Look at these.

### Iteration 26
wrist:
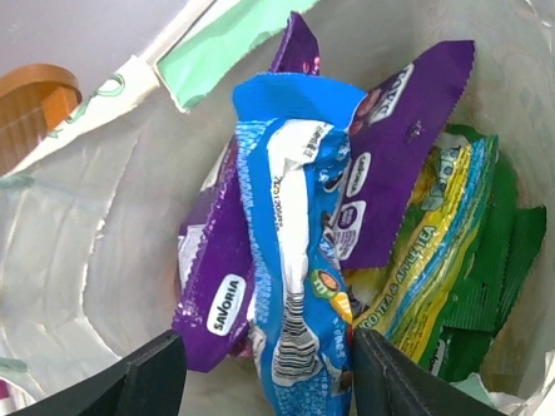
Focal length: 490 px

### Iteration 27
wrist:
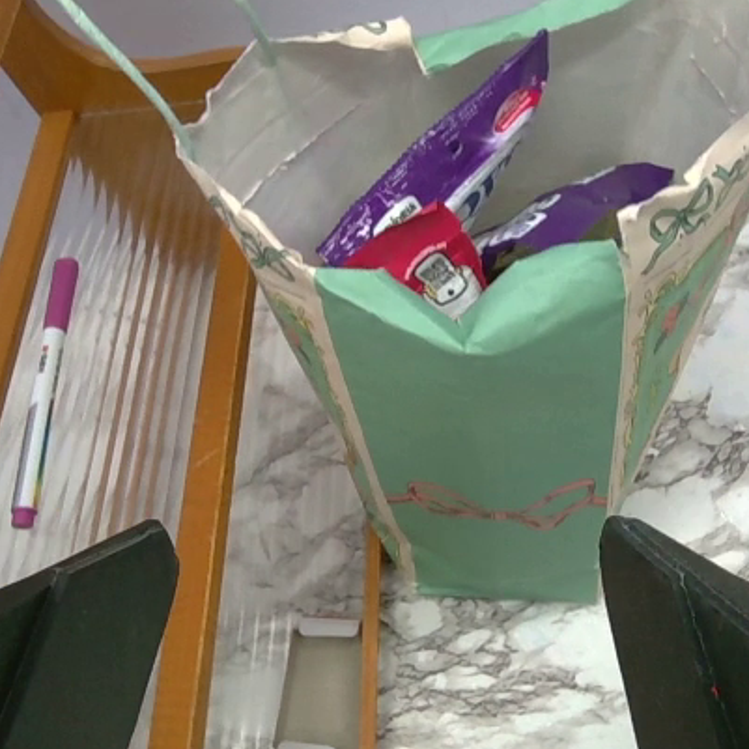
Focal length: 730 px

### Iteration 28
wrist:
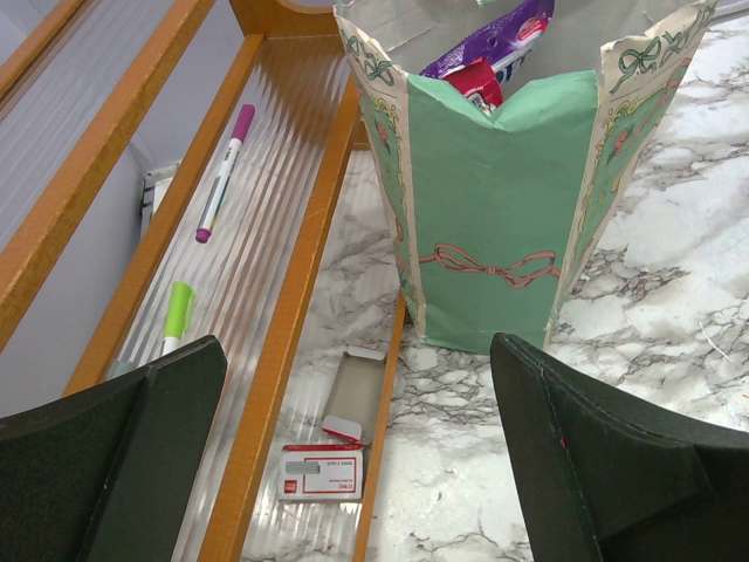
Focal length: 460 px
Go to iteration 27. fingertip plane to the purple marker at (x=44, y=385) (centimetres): 16.0
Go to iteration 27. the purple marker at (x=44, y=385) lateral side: left
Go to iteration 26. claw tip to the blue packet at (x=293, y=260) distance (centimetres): 2.6
